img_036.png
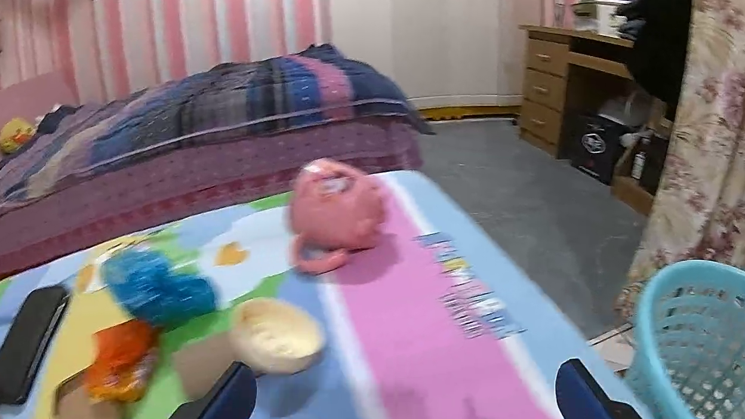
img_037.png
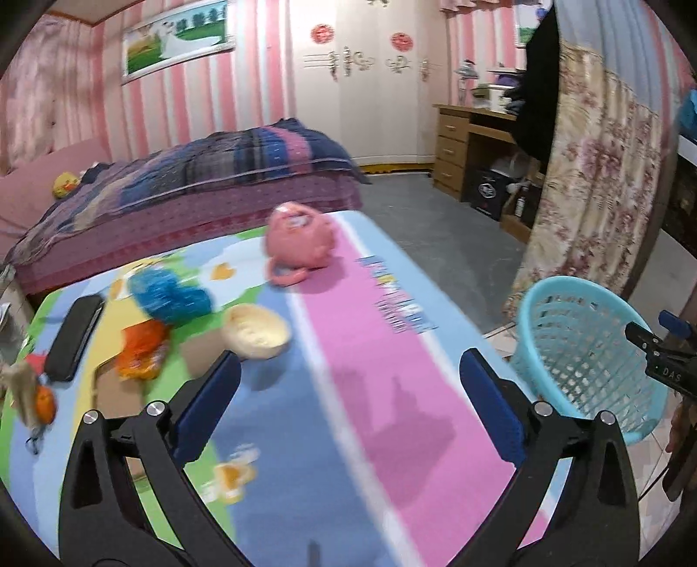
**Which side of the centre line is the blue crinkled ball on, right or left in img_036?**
left

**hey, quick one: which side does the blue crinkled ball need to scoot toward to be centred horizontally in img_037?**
right

